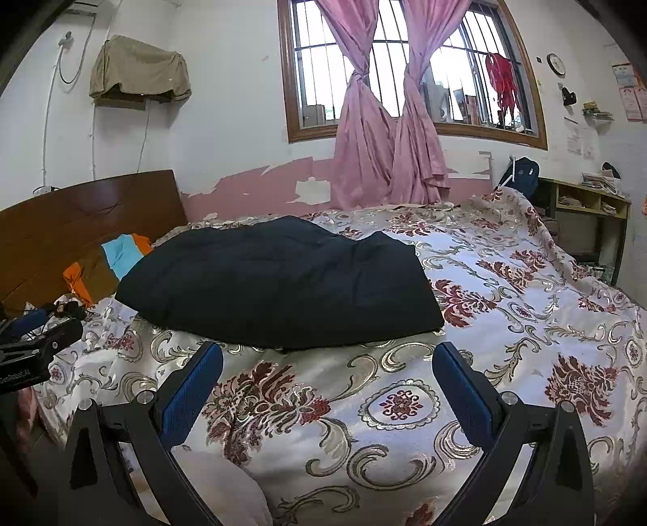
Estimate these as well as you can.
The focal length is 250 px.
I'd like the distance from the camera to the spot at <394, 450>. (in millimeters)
168
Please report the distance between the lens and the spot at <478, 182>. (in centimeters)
125.9
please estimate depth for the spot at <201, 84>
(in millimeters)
1322
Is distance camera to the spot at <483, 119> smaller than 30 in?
no
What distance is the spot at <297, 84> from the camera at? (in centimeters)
128.1
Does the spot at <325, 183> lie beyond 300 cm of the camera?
no
